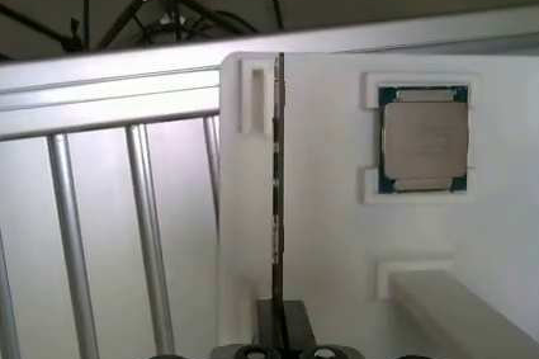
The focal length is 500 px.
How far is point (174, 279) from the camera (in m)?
0.26
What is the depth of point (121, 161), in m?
0.26
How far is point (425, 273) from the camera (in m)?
0.25
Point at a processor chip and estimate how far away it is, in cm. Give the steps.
Location: (425, 119)
Edge pixels: (424, 88), (424, 190)
Span in pixels = 190 - 88 = 102 px
Real span ≈ 5.1 cm
Distance from the camera = focal length * real span / span in pixels = 500 * 5.1 / 102 = 25.0 cm
